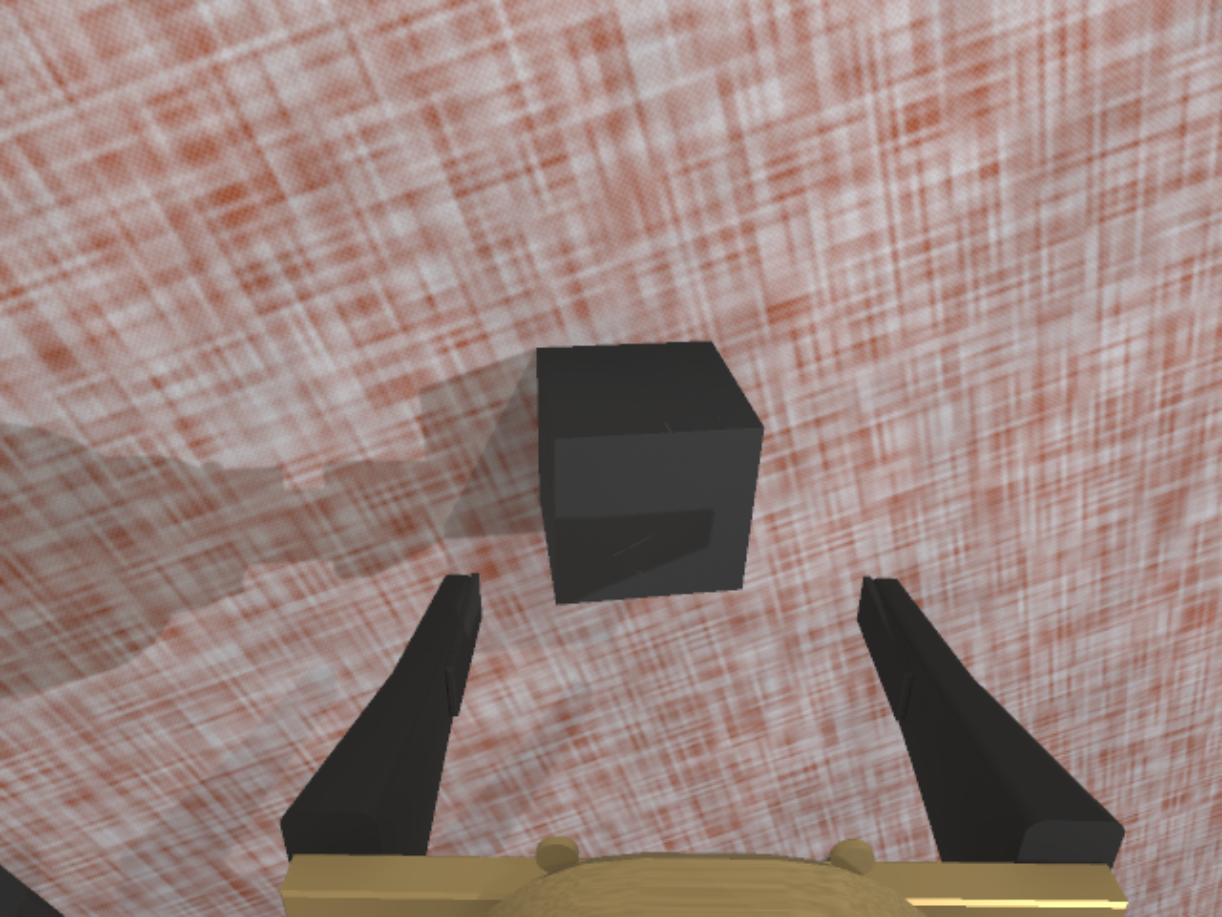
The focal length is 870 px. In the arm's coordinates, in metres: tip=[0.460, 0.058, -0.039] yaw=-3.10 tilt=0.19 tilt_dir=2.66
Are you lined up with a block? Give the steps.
Block: pixel (644, 470)
Spot straight below the gripper: (639, 502)
Gap right in the image ~ 0.001 m
Gap up in the image ~ 0.008 m
Image right, in the arm's axes = (cos(yaw), sin(yaw)) = (cos(-3.10), sin(-3.10)) = (-0.999, -0.042)
Image up, in the arm's axes = (-sin(yaw), cos(yaw)) = (0.042, -0.999)
Move = gap right * image right + gap up * image up = 0.001 * (-0.999, -0.042) + 0.008 * (0.042, -0.999) = (-0.001, -0.008) m
Goal = tip + move = (0.460, 0.058) + (-0.001, -0.008) = (0.459, 0.050) m
Length of the move = sqrt((-0.001)**2 + (-0.008)**2) = 0.008 m
Lined up (within 0.02 m)? 0.008 < 0.02, so yes
